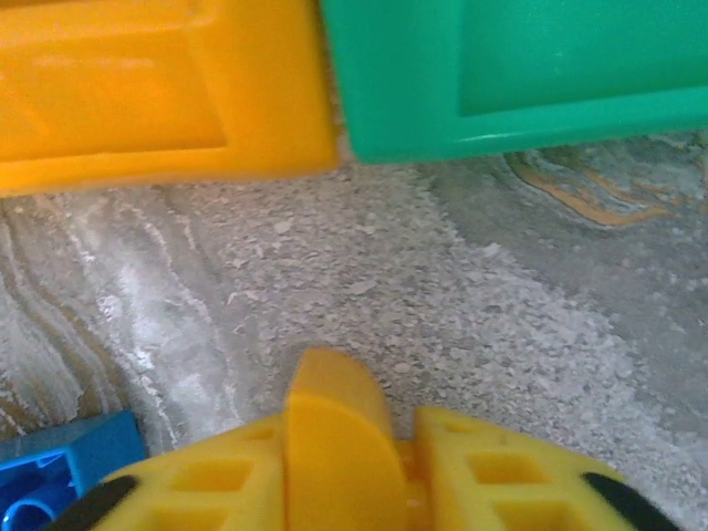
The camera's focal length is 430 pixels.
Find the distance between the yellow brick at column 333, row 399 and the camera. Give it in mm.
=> 69 mm
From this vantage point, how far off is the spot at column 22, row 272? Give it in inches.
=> 4.3 in
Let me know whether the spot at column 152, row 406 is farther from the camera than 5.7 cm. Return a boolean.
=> True
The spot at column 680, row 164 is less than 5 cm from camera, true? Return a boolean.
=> False
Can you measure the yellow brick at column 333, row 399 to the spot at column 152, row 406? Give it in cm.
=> 6.2 cm
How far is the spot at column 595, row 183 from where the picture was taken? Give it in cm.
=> 9.1 cm
